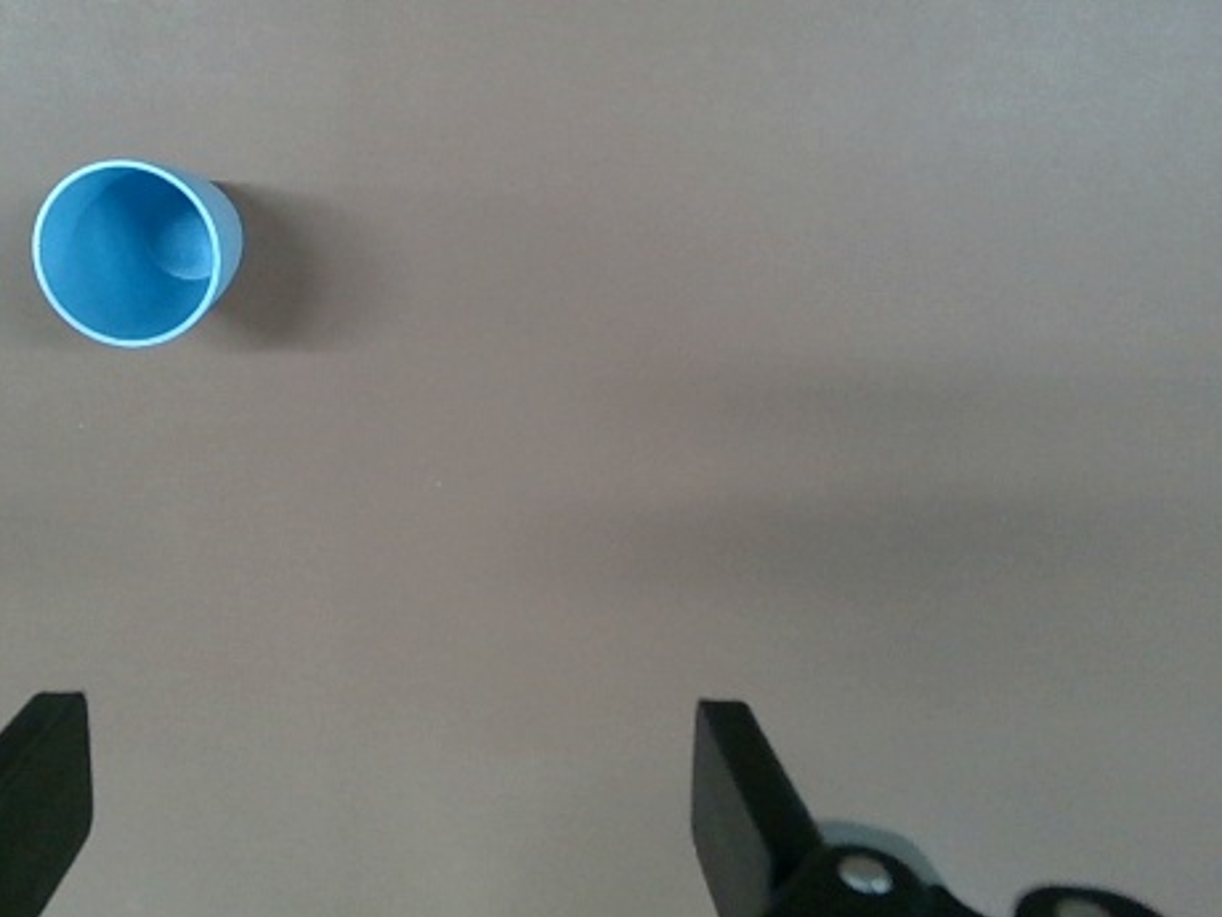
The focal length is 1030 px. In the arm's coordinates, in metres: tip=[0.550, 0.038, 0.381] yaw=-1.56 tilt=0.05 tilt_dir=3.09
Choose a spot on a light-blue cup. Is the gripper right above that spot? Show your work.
Light-blue cup: at (134, 237)
Where the gripper would land: (443, 340)
Offset right in the picture ≈ -0.155 m
Offset up in the picture ≈ 0.057 m
Picture right, in the arm's axes = (cos(yaw), sin(yaw)) = (cos(-1.56), sin(-1.56)) = (0.011, -1.000)
Picture up, in the arm's axes = (-sin(yaw), cos(yaw)) = (1.000, 0.011)
Move = offset right · picture right + offset up · picture up = -0.155 · (0.011, -1.000) + 0.057 · (1.000, 0.011) = (0.055, 0.156) m
Goal = tip + move = (0.550, 0.038) + (0.055, 0.156) = (0.605, 0.194) m
Length of the move = √(0.055² + 0.156²) = 0.165 m
Lined up (within 0.02 m)? 0.165 ≥ 0.02, so no
